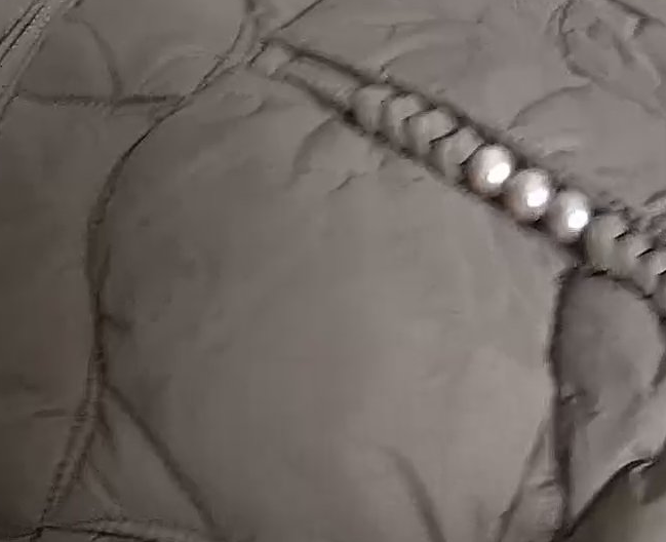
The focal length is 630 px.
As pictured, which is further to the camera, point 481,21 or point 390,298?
point 481,21

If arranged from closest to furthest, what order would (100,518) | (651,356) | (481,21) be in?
1. (100,518)
2. (651,356)
3. (481,21)

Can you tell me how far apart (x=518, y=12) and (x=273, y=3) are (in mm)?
73

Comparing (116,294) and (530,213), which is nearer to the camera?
(116,294)

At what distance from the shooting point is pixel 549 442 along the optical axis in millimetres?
109

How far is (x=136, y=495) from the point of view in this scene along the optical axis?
3.70 inches

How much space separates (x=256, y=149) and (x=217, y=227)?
0.066 feet

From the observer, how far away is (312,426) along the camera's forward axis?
0.326 ft

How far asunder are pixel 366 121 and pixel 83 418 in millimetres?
83

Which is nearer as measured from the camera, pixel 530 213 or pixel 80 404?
pixel 80 404

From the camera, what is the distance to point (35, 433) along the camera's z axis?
0.315ft

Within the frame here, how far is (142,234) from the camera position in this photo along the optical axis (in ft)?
0.370

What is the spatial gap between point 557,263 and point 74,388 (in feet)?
0.320

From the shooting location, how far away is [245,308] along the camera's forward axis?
106 millimetres

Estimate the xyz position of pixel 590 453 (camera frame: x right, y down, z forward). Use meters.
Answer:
(0.049, 0.031, 0.108)

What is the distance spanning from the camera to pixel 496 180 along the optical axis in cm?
12.8

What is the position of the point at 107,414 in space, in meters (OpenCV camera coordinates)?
(-0.038, 0.023, 0.099)

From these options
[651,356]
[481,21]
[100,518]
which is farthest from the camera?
[481,21]

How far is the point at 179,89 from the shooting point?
135 millimetres

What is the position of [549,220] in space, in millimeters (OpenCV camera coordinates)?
(46, -12, 128)

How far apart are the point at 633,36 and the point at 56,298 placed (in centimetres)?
18.5

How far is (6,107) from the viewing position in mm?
133

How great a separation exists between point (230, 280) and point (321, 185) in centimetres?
2.7
